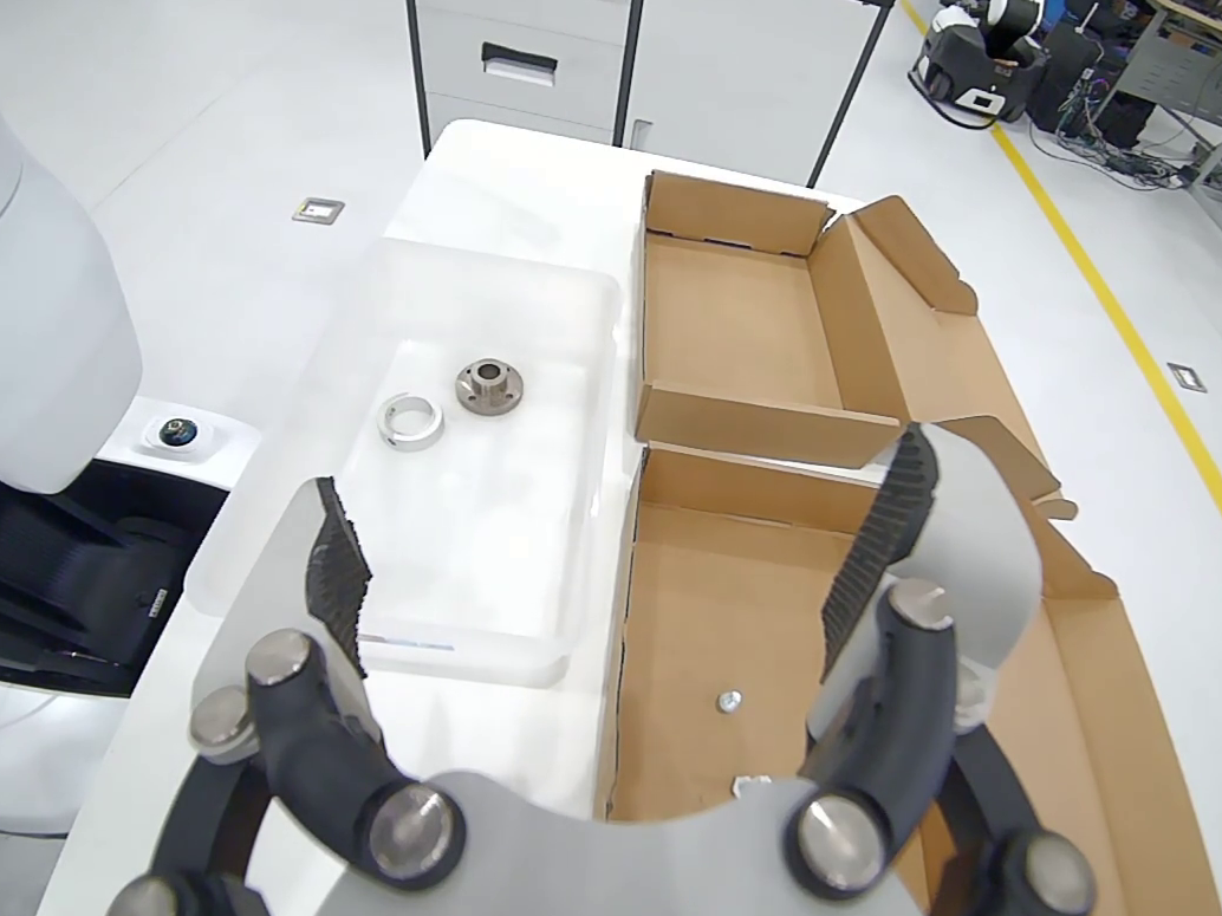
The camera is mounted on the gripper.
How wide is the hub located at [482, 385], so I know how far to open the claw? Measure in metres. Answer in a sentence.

Width-wise, the hub located at [482, 385] comes in at 0.055 metres.

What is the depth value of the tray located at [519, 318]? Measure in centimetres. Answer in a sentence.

The distance from the camera to the tray located at [519, 318] is 50.1 centimetres.

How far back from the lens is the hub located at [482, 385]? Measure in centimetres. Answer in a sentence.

The hub located at [482, 385] appears at a camera distance of 46.1 centimetres.

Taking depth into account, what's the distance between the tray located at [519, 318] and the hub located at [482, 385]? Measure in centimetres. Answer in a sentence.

As the crow flies, the tray located at [519, 318] to the hub located at [482, 385] is 7.9 centimetres.

